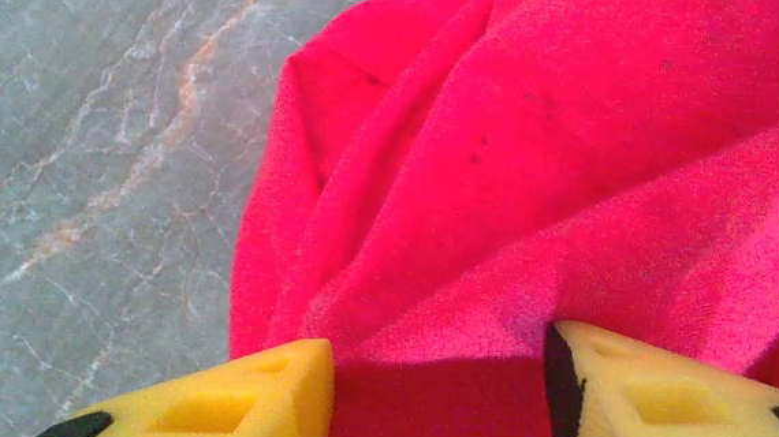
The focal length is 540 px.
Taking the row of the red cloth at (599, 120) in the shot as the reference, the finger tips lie below it.
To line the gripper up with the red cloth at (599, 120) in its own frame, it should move 3.7 cm right and 2.5 cm up.
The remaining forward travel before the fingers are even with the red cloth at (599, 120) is 4.6 cm.
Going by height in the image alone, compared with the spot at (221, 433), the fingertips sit higher.
